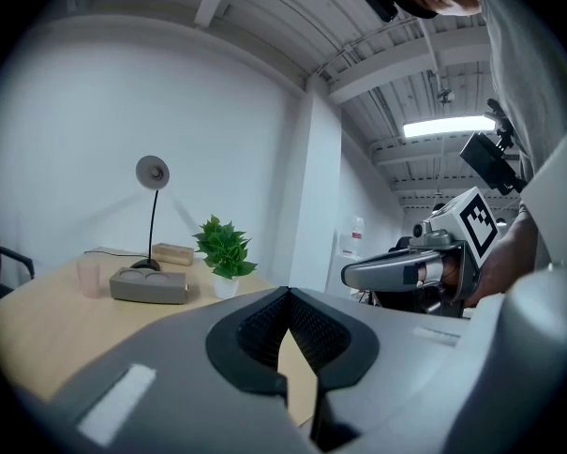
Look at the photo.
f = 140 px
Looking through the camera, the spot at pixel 269,201 is about 116.1 centimeters away.
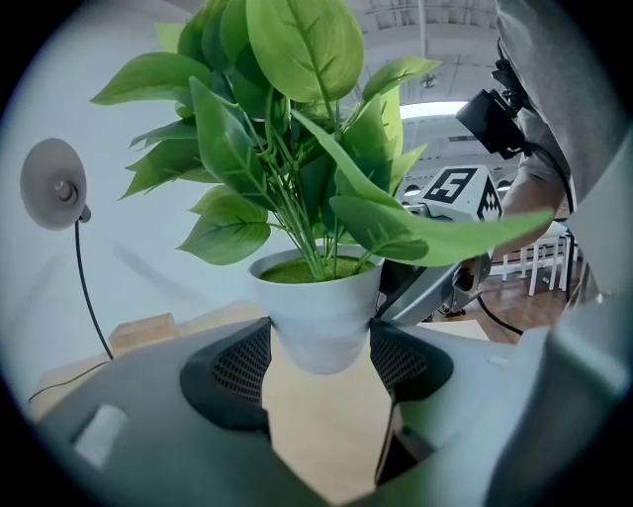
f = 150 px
Looking through the camera, the spot at pixel 329,309 is about 6.7 centimeters away.
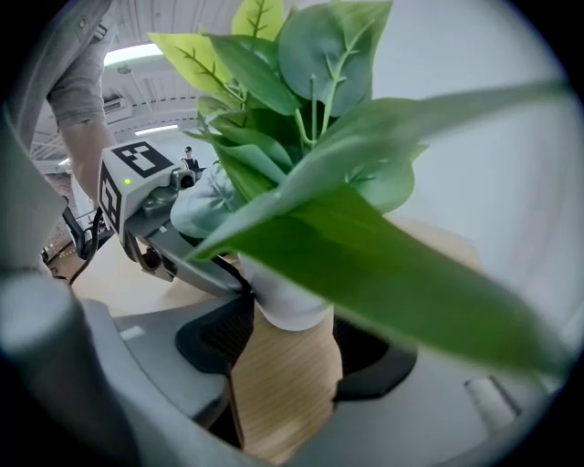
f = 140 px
Looking through the camera, the spot at pixel 197,154 is about 371.9 centimeters away.
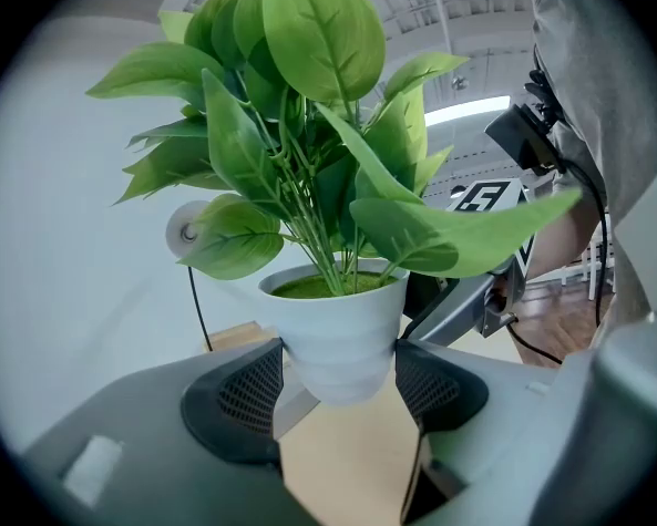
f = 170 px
Looking through the camera, the spot at pixel 291,388 is about 27.7 centimeters away.
